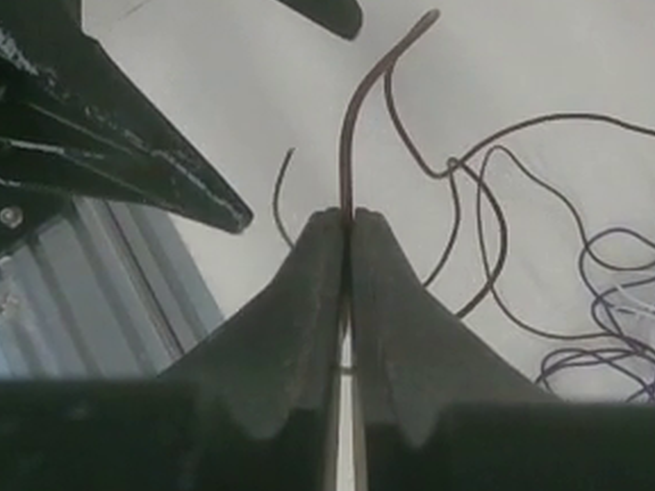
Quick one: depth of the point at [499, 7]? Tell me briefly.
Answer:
Close to 0.505 m.
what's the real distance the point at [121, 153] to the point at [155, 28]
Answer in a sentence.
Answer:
I get 0.345 m.
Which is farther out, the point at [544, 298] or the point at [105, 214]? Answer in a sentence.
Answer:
The point at [105, 214] is more distant.
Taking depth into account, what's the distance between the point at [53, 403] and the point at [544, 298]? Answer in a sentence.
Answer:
They're about 0.454 m apart.
